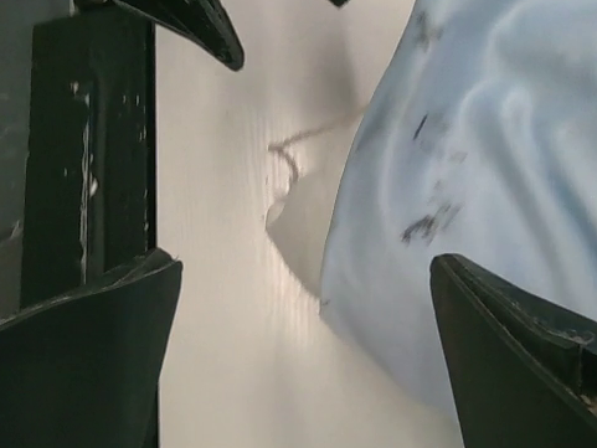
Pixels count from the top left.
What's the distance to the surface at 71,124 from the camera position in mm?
~470 mm
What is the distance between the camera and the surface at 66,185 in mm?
~459 mm
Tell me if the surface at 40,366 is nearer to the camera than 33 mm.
no
